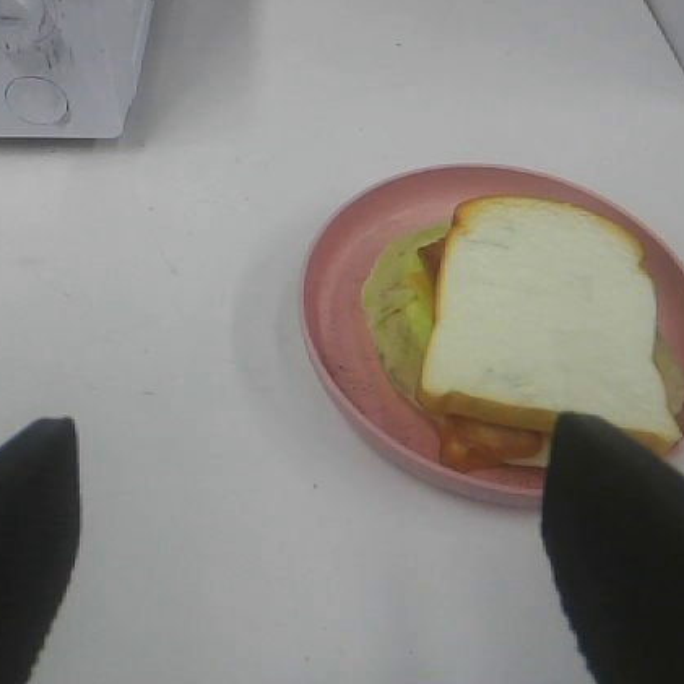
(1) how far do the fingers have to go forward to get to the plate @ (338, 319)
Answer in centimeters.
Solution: Roughly 29.1 cm.
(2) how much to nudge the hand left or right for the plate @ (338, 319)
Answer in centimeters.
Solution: Best guess: 2.0 cm right.
